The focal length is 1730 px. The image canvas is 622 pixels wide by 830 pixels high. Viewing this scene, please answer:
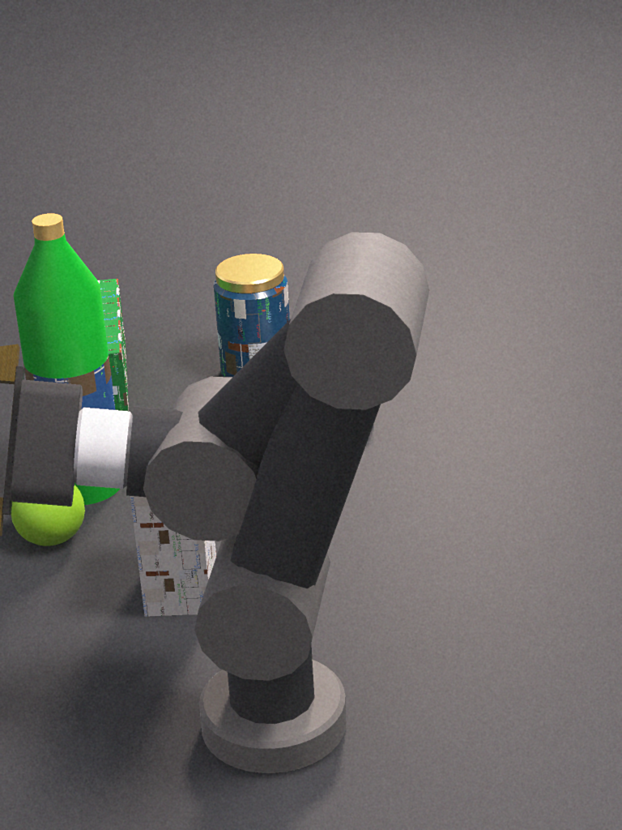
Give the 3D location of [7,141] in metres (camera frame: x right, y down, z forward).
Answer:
(-0.486, -0.438, 2.771)

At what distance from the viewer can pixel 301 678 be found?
145.8 centimetres

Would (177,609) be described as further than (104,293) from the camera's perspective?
No

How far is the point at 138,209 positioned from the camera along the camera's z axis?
251.0 centimetres

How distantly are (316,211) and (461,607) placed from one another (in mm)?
957

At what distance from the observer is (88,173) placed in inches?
103.80

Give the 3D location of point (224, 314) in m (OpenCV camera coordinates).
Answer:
(-0.100, -0.116, 1.998)

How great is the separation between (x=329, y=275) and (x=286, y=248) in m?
1.112

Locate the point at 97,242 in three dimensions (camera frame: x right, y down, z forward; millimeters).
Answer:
(-298, -240, 2417)

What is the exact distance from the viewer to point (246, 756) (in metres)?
1.454

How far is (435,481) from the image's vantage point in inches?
72.66

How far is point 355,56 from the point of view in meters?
3.047

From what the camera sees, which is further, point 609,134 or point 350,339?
point 609,134

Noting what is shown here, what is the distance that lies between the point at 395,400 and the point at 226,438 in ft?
2.132

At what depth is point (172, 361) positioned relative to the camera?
2.106 m

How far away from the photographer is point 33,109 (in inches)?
113.83

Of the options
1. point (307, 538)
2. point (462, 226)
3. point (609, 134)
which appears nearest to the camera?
point (307, 538)

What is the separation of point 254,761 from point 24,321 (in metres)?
0.537

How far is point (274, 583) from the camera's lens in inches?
54.42

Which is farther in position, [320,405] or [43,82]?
[43,82]

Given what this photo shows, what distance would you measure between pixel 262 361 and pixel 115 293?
0.783 m

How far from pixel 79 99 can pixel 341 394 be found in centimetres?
178.0

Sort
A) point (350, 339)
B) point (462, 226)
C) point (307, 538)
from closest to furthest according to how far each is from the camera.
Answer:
1. point (350, 339)
2. point (307, 538)
3. point (462, 226)
